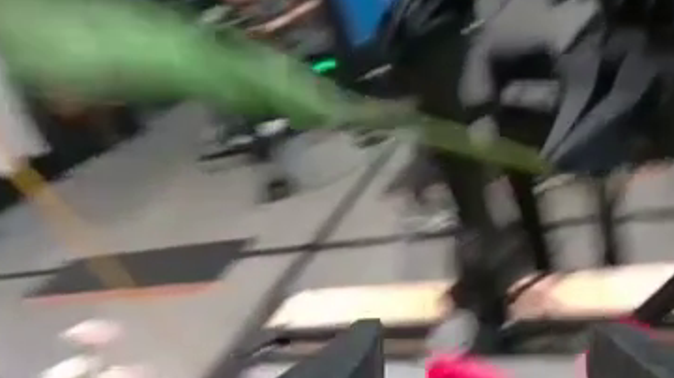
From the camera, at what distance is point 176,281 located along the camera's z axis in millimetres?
3410

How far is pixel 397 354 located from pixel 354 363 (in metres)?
0.72

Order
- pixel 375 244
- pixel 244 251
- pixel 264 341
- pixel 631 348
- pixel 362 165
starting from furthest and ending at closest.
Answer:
pixel 362 165
pixel 244 251
pixel 375 244
pixel 264 341
pixel 631 348

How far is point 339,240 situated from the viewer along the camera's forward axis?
3143 mm

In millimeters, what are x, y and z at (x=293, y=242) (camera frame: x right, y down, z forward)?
(-224, 291, 3319)

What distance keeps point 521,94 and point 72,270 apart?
4.23m

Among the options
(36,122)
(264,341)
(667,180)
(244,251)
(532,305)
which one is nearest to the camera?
(532,305)

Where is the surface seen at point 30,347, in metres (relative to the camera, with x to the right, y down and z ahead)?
(-1.563, 0.826, 3.323)

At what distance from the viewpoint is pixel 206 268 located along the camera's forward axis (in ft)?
11.22

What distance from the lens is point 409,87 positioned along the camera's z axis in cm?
56.2

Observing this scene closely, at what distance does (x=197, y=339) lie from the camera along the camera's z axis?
277.2 cm

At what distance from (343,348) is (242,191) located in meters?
4.31

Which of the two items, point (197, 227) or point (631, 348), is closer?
point (631, 348)

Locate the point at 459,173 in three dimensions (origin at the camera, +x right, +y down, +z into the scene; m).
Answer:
(0.123, -0.016, 0.597)

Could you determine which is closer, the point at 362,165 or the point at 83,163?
the point at 362,165

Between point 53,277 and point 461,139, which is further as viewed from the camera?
point 53,277

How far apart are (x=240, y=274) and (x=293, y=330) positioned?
233.6cm

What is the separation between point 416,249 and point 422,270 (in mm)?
188

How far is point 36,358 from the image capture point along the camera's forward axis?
10.475 ft

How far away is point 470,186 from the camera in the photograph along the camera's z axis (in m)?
0.60

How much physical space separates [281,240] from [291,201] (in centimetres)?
52.7

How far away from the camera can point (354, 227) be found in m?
3.22

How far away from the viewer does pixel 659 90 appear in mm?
284
